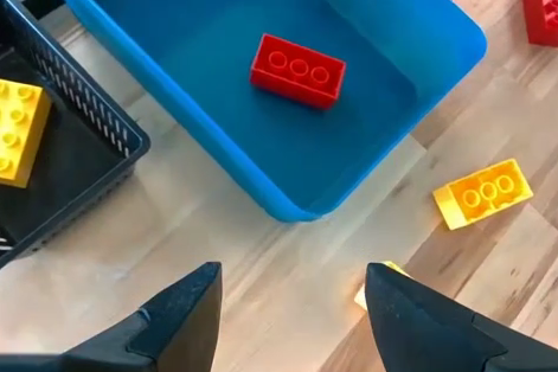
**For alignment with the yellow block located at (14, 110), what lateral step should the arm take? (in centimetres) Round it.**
Left by 17 centimetres

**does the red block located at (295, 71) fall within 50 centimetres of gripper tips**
Yes

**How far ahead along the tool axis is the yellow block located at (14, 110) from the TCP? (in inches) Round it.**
6 inches

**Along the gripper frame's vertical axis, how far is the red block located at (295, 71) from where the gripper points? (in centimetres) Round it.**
Up by 6 centimetres

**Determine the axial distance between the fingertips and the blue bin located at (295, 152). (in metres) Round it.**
0.19 metres

